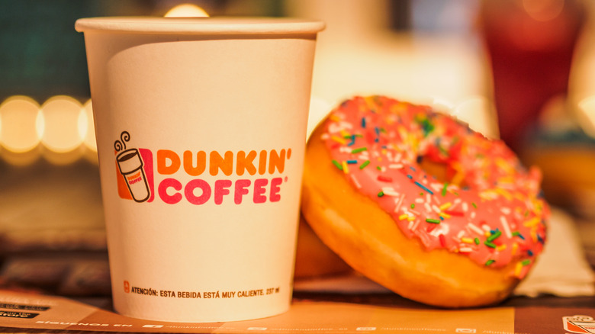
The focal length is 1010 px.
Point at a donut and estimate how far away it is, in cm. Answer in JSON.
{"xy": [422, 203], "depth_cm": 33.6}
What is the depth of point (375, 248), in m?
0.33
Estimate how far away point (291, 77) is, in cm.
31.7
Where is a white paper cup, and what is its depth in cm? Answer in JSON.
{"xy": [201, 159], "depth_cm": 30.7}
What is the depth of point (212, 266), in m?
0.32
